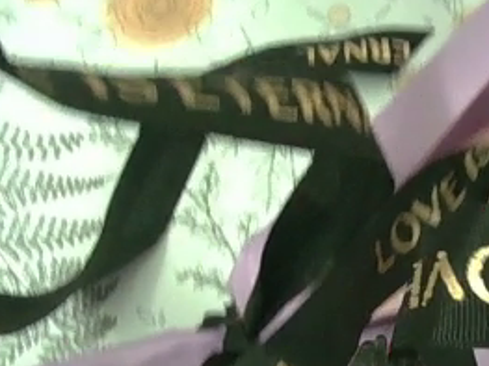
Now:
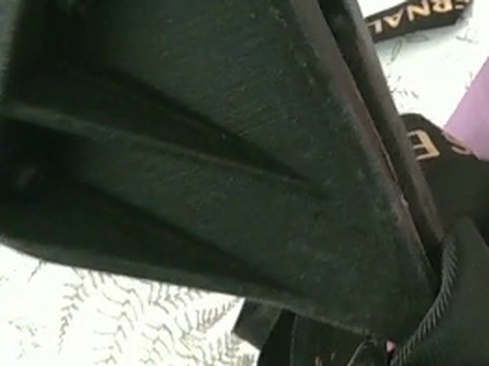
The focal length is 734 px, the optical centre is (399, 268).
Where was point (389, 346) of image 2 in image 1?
moved
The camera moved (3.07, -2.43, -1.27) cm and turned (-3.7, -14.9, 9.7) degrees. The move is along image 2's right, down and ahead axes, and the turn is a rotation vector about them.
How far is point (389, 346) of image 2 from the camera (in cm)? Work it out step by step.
Same point in image 1: it moved, so can't triangulate
Depth ≈ 13.7 cm
